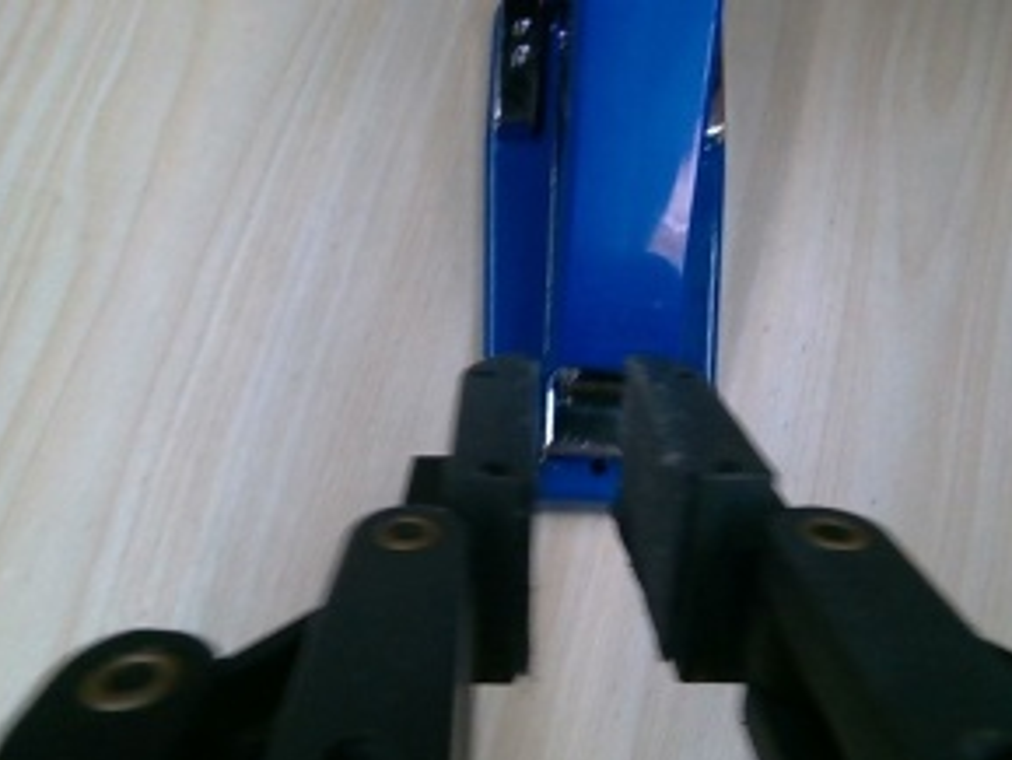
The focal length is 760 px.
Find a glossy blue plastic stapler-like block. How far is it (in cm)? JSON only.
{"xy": [604, 180], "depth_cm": 14.5}
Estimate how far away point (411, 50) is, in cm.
19.5
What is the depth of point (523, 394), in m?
0.097
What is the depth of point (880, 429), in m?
0.172
